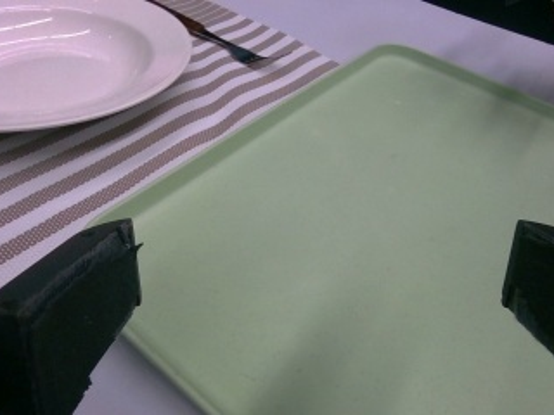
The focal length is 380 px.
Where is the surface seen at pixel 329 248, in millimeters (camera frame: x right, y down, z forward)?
(31, 24, 217)

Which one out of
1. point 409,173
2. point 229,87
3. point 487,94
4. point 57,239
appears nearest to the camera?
point 57,239

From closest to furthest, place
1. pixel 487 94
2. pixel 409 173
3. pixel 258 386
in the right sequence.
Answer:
pixel 258 386 → pixel 409 173 → pixel 487 94

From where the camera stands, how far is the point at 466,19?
496mm

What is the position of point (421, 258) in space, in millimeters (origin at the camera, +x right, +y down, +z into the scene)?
(86, 30, 220)

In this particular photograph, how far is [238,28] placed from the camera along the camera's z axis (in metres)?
0.398

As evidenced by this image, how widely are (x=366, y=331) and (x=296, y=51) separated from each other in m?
0.294

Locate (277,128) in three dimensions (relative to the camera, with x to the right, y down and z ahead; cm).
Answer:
(0.1, -5.9, 28.4)

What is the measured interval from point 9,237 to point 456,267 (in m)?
0.248

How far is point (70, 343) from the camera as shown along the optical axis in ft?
0.207

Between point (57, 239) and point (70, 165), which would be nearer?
point (57, 239)

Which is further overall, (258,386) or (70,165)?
(70,165)

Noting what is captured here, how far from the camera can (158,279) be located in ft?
0.630

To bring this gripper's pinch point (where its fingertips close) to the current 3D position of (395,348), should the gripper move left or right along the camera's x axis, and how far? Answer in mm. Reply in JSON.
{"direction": "right", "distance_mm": 45}

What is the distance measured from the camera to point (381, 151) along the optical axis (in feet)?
0.925

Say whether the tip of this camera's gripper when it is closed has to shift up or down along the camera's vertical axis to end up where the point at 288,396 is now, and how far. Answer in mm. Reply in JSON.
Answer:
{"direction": "down", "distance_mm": 74}

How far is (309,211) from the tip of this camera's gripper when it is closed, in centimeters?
12.1

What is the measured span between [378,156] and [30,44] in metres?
0.294

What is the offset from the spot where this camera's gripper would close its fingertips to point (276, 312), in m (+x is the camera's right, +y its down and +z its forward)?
(-0.013, 0.045, 0.074)

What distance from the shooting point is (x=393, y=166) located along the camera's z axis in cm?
27.3

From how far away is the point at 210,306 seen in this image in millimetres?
185

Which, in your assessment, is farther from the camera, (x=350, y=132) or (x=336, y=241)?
(x=350, y=132)

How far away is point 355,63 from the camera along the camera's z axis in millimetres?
356

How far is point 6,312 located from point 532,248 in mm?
95

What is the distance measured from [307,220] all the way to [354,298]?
5.6cm

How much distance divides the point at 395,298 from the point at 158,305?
12.2 centimetres

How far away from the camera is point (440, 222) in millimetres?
241
